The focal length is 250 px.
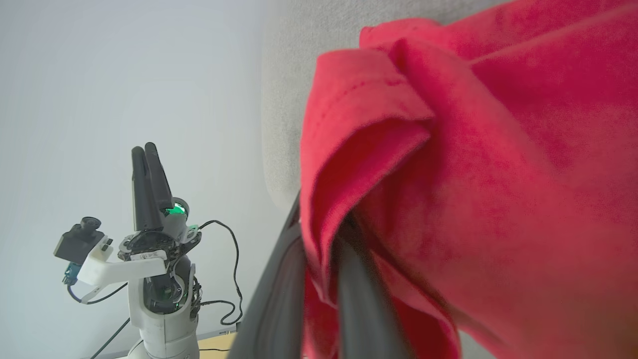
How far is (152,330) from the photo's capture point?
278 mm

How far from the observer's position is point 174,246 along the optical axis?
0.828ft

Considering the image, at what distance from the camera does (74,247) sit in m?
0.242

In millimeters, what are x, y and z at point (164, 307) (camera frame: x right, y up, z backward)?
(-176, -148, -273)

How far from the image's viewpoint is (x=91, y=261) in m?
0.234

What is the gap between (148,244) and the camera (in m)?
0.240

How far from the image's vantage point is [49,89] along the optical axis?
475 millimetres

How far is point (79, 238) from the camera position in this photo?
24.5 cm

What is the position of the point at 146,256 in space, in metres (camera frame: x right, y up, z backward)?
(-0.168, -0.076, -0.234)

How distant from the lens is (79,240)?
9.64 inches

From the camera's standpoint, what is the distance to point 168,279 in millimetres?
263
